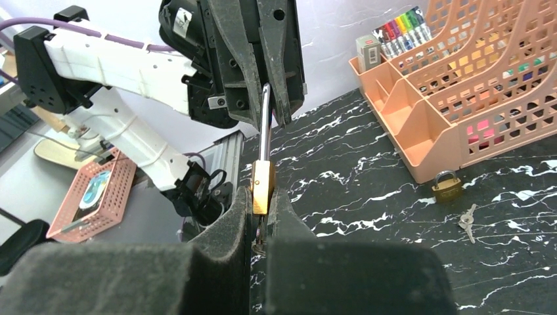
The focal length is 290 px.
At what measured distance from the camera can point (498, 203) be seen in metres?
0.371

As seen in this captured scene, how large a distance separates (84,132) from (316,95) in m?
1.167

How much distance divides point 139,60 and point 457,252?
0.453 metres

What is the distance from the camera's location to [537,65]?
16.43 inches

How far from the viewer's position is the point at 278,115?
0.512 ft

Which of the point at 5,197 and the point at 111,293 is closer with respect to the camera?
the point at 111,293

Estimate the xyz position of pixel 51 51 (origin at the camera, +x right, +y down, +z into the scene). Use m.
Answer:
(-0.275, -0.132, 0.340)

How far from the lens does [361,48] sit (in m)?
0.571

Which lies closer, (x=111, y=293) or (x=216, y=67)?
(x=111, y=293)

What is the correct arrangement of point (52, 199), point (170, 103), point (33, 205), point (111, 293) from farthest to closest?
1. point (52, 199)
2. point (33, 205)
3. point (170, 103)
4. point (111, 293)

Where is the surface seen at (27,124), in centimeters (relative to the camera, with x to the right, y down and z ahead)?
(-194.7, -28.0, 218.3)

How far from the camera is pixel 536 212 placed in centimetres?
34.2

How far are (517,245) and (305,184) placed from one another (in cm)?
33.2

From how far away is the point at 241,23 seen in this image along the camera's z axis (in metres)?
0.180

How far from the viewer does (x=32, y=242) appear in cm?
147.5

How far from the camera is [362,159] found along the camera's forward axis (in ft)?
1.767

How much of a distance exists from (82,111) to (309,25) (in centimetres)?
49.9

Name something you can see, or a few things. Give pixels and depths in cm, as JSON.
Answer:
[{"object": "key", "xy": [467, 220], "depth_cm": 37.1}, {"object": "brass padlock", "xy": [262, 187], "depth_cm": 13.8}, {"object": "steel shackle", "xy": [264, 125], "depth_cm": 15.1}]
